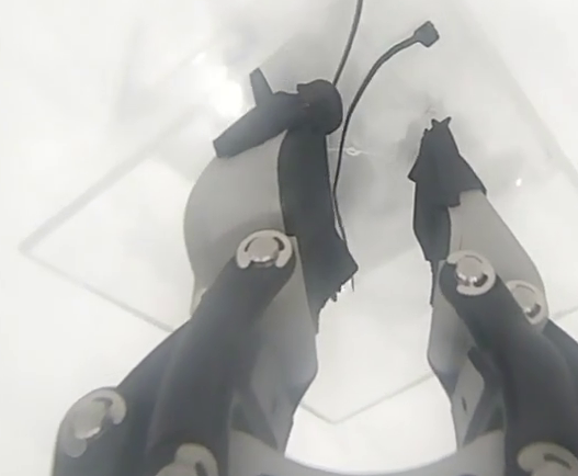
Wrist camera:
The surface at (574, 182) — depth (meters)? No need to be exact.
0.14 m
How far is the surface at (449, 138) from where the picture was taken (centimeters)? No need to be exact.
12 cm
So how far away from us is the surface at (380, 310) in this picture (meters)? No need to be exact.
0.19 m
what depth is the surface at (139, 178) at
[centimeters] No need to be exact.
15 cm
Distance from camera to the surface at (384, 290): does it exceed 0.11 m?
yes
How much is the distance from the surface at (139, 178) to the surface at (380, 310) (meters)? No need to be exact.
0.10 m
